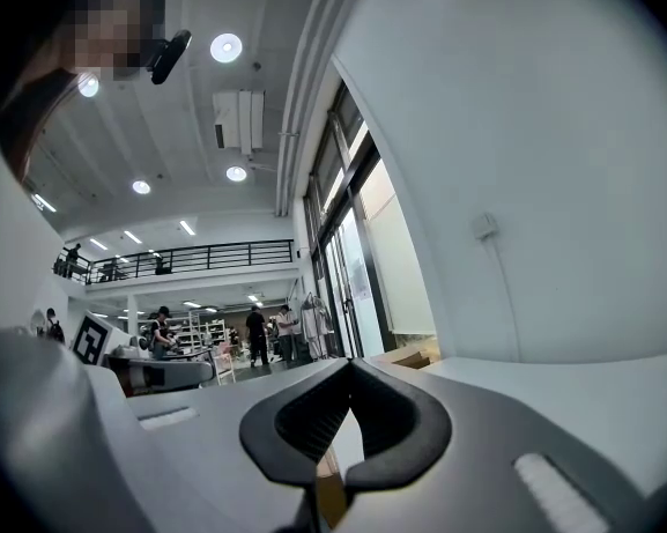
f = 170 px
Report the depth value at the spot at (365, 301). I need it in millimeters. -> approx. 2239 millimeters
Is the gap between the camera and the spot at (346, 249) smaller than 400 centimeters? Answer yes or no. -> yes
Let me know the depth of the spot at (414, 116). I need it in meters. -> approx. 0.748 meters
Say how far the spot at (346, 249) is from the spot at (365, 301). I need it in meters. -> approx. 0.941 meters
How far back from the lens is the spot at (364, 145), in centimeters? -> approx. 169.0 centimeters
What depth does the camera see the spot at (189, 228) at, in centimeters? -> approx. 433.1 centimeters
